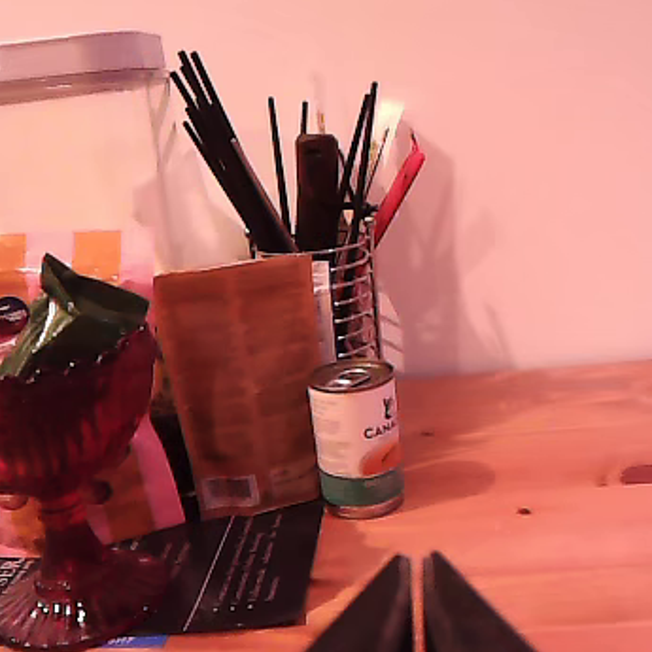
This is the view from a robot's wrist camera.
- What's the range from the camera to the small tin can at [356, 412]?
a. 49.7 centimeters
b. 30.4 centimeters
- a. 49.7 centimeters
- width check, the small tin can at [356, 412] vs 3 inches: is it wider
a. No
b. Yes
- a. No
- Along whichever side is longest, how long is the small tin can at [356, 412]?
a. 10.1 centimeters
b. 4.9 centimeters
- a. 10.1 centimeters
